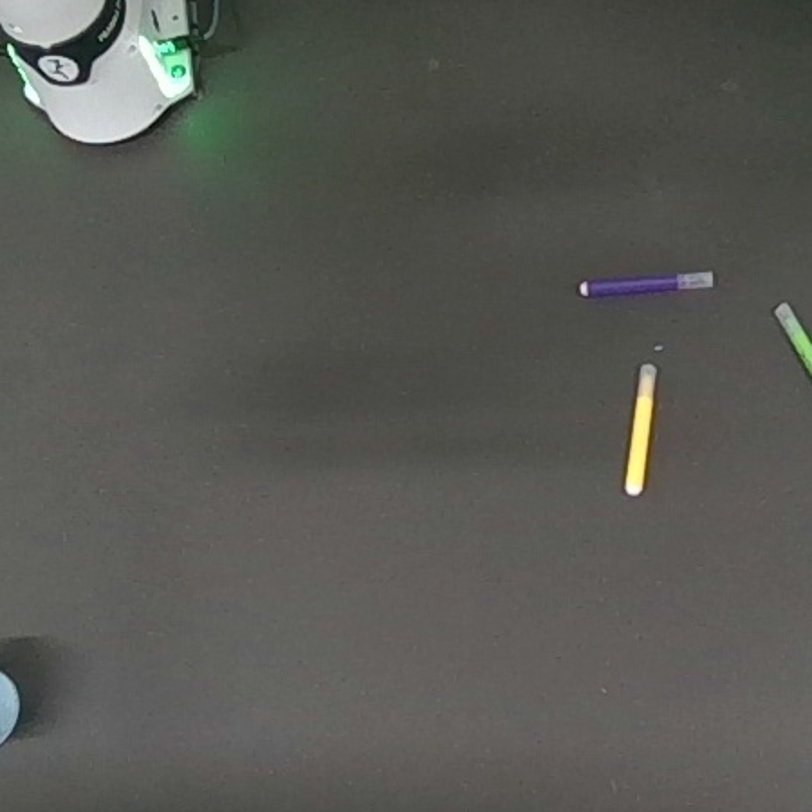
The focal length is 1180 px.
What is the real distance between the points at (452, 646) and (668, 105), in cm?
61.2
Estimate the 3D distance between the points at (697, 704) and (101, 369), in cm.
67.0
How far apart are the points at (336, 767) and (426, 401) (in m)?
0.356
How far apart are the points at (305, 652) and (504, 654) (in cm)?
18.1
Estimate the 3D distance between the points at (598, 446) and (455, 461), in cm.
13.7
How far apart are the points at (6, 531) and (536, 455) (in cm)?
50.9
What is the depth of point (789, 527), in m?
1.086
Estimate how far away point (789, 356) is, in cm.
114.4
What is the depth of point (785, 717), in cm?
102.9
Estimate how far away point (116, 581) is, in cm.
108.8
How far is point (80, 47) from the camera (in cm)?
114.9
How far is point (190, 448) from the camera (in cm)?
113.9
